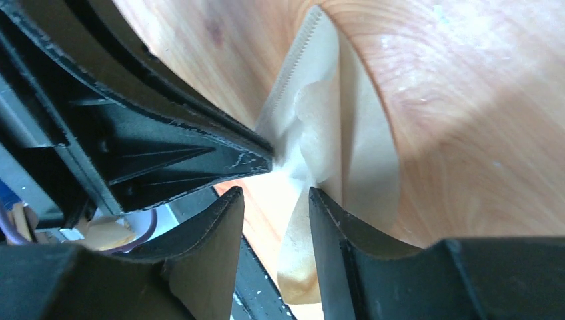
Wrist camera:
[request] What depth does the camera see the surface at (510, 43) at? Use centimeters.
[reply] ~7.6 cm
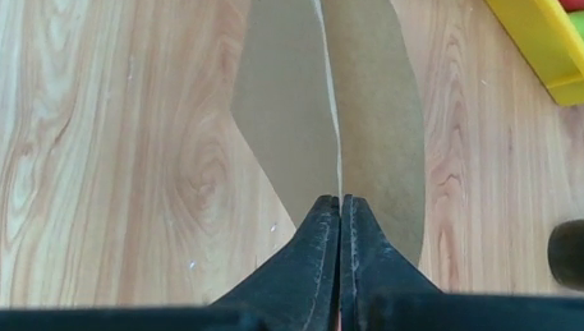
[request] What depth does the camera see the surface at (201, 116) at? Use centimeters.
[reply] ~31.9 cm
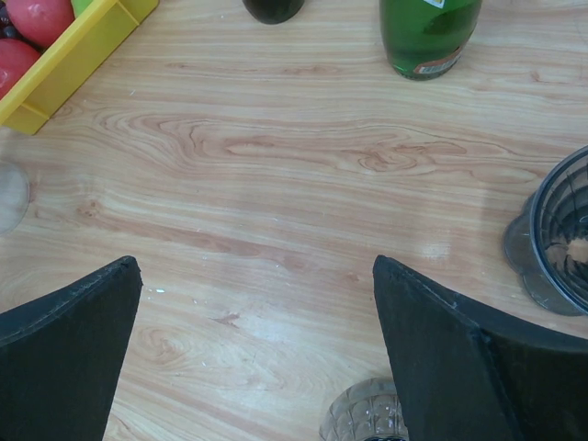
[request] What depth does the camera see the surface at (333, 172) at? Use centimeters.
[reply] ~34.4 cm
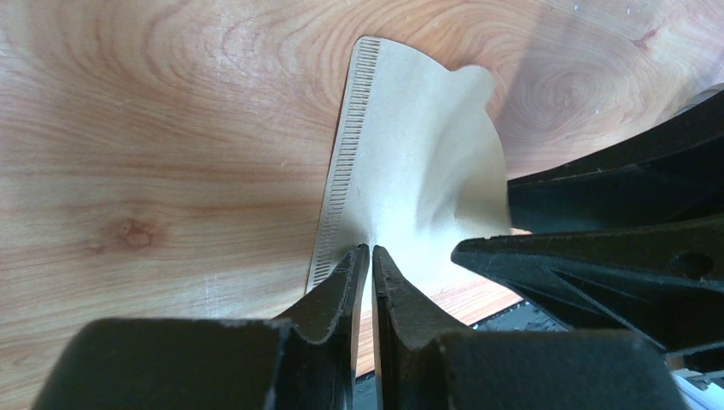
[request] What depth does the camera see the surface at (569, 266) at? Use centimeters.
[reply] ~12.9 cm
